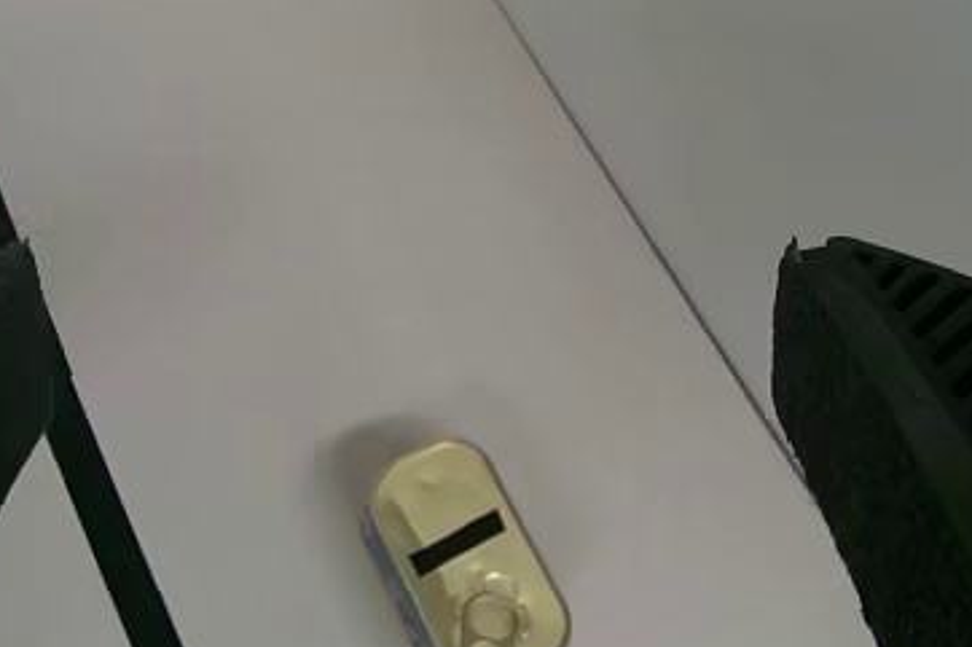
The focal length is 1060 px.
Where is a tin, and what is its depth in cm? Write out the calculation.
Position in the image: (465, 567)
Opposite edges: (394, 602), (526, 536)
Apparent size = sqrt((526 - 394)^2 + (602 - 536)^2) = 148 px
Real size ≈ 6.1 cm
Depth = focal length * real size / apparent size = 1060 * 6.1 / 148 = 43.7 cm
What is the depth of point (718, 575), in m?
0.51
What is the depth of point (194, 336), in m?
0.50
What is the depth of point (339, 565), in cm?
46.6
